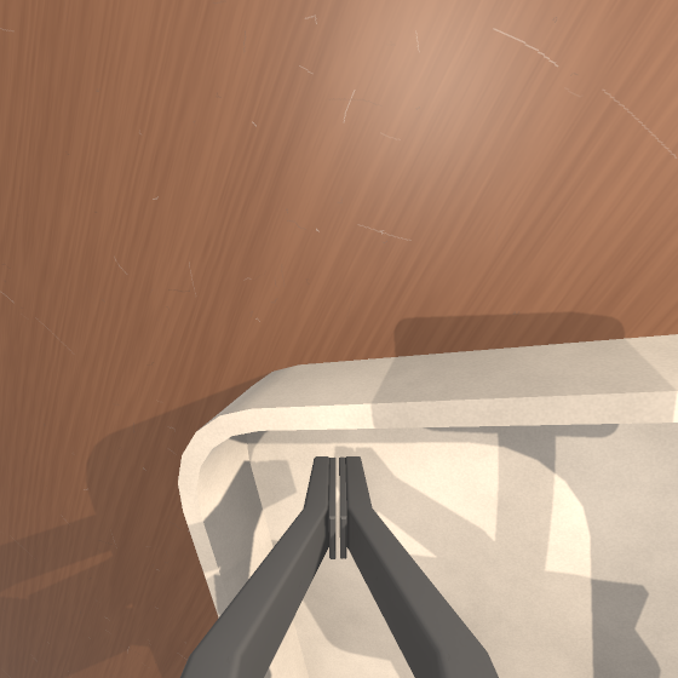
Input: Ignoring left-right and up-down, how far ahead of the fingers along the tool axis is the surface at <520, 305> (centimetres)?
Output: The surface at <520, 305>: 1.0 cm.
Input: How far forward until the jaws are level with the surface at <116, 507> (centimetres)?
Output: 4.7 cm from the fingertips.
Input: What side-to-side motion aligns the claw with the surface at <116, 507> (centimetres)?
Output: Around 11.2 cm to the left.
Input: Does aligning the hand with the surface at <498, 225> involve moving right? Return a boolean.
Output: True
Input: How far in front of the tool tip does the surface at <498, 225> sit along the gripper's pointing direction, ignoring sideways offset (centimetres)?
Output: Approximately 1.5 cm.
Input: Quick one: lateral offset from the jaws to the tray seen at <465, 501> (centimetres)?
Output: About 4.4 cm to the right, I think.
